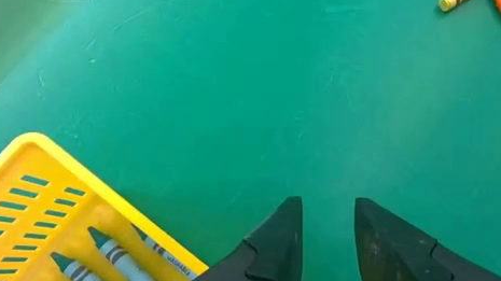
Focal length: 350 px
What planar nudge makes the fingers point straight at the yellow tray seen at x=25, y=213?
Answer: 136 millimeters to the left / 26 millimeters down.
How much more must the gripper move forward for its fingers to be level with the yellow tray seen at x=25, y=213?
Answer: 43 millimeters.
